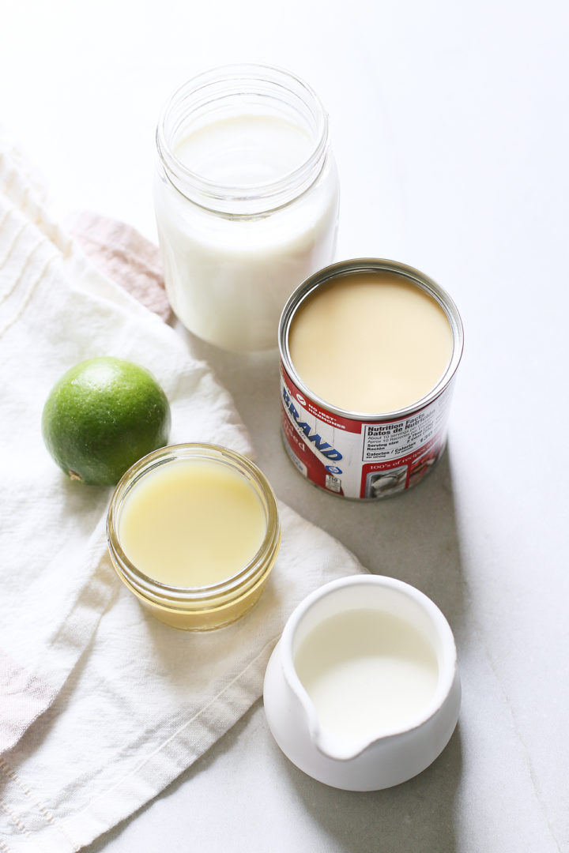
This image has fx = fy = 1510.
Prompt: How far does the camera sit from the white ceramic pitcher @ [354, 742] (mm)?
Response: approx. 568 mm

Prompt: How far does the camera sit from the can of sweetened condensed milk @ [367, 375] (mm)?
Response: approx. 628 mm

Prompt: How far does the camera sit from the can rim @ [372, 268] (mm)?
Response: approx. 650 mm

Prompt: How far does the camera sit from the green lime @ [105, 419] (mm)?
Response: approx. 631 mm

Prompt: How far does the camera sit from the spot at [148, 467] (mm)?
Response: approx. 636 mm

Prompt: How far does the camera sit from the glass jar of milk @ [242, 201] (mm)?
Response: approx. 620 mm

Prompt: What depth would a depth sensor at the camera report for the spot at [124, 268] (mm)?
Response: approx. 723 mm

